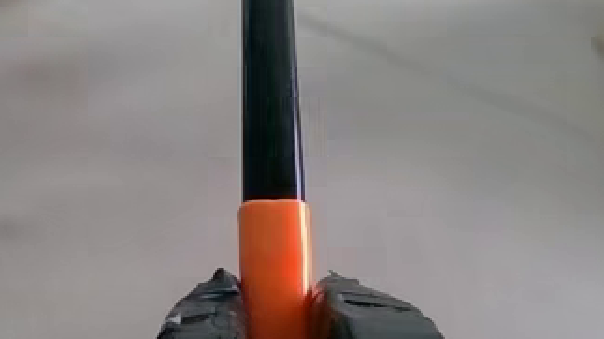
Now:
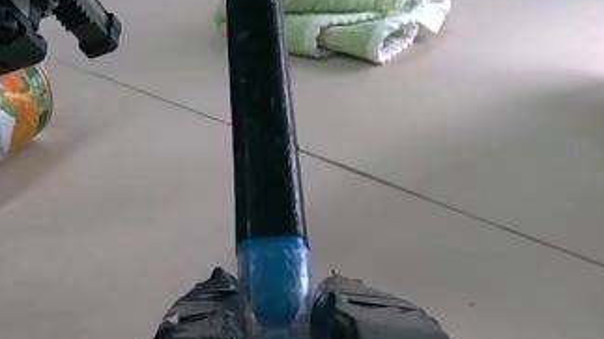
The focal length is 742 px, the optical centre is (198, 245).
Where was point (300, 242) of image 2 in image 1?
moved
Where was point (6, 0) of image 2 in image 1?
moved
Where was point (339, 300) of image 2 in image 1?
on the gripper
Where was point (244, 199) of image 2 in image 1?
on the gripper
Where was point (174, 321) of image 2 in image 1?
on the gripper
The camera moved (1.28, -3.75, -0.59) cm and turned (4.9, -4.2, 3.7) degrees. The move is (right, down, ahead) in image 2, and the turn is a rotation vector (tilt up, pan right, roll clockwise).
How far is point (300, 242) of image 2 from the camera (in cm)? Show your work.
Match in image 1: it moved, so can't triangulate
Depth by eye ≈ 9.4 cm
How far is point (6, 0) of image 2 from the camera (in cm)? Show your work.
Match in image 1: it moved, so can't triangulate
Depth by eye ≈ 15.7 cm
